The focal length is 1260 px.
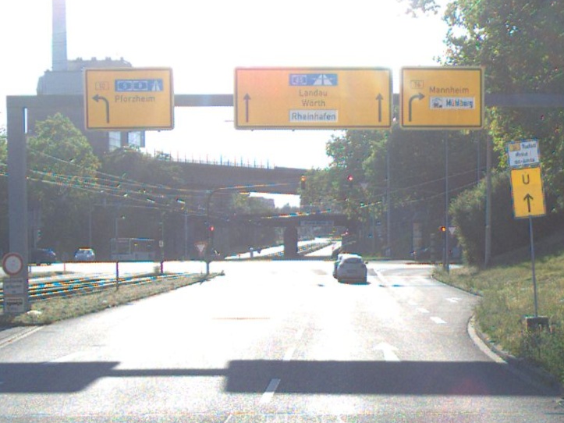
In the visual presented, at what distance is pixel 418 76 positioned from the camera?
35.8 m

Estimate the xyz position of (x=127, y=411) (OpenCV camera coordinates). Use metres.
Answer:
(-1.59, 1.97, 13.16)

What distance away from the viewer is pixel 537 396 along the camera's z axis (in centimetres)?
1446

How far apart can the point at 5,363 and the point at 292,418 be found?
30.3ft

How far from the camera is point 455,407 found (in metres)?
13.4

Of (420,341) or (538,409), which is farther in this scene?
(420,341)

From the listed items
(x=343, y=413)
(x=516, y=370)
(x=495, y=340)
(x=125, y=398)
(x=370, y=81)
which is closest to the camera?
(x=343, y=413)

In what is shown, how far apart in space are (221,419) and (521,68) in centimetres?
3545

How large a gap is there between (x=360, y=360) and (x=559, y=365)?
15.7ft

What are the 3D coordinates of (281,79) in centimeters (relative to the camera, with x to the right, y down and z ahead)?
(-1, -354, 3599)

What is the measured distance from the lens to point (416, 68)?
118 ft

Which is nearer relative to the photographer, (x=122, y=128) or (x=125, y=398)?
(x=125, y=398)

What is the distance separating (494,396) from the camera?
14.5 meters

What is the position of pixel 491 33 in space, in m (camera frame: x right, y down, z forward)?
(9.12, -7.42, 54.82)

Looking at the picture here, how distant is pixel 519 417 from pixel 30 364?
374 inches

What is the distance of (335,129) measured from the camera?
36086 millimetres

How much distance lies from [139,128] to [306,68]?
4.98 m

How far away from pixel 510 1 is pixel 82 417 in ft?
121

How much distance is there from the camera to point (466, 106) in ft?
117

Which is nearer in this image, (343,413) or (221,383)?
(343,413)

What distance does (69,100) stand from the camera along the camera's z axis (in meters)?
36.5

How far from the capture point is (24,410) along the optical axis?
13.3 meters

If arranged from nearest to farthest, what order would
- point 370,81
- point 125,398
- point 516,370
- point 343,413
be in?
point 343,413 → point 125,398 → point 516,370 → point 370,81
